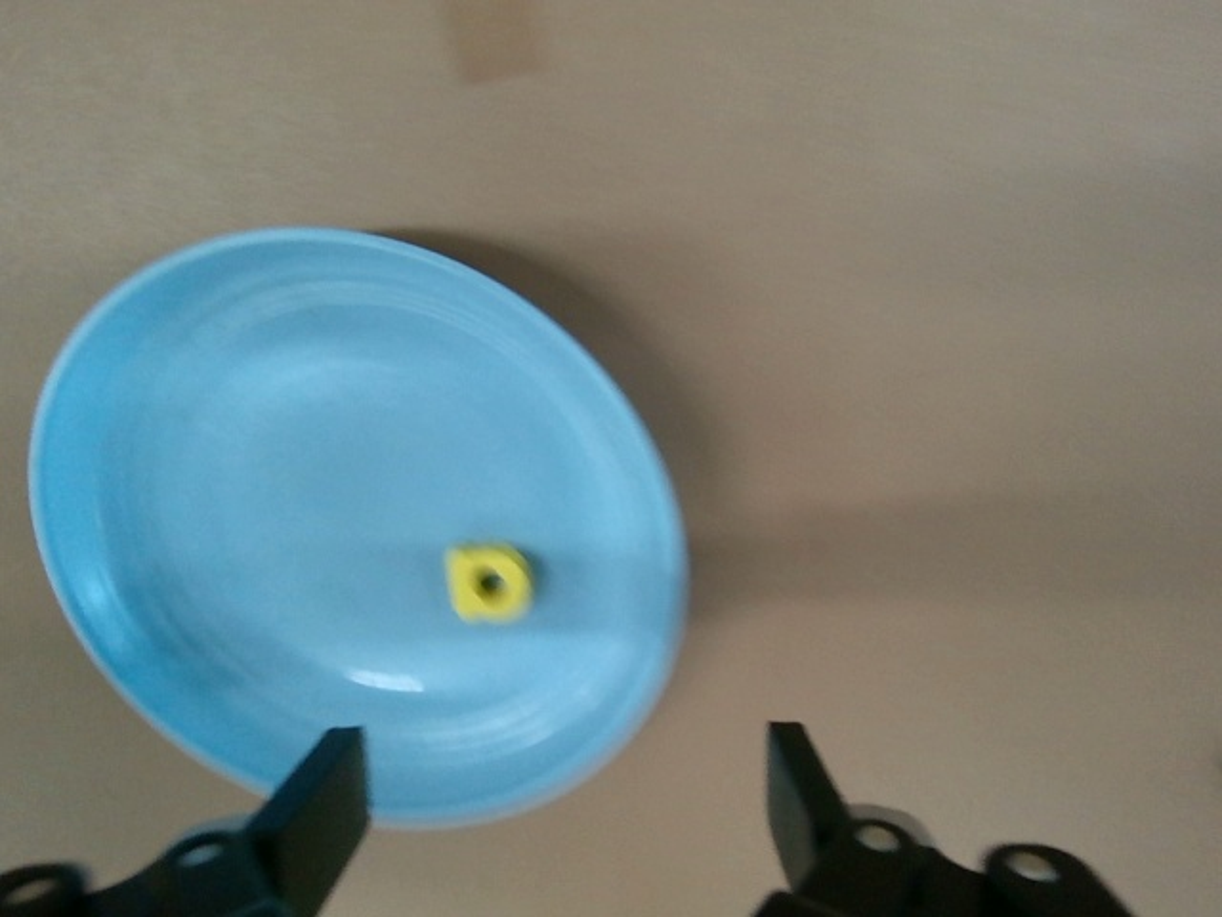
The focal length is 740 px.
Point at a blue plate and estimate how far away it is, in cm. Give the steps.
Location: (289, 461)
Edge pixels: (32, 439), (682, 609)
Size in the image = √((682 − 32)² + (609 − 439)²) = 672 px
True size ≈ 19.7 cm
Distance from the camera = focal length × true size / size in the image = 740 × 19.7 / 672 = 21.7 cm
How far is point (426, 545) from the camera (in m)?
0.244
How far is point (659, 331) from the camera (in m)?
0.215
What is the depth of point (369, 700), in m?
0.265
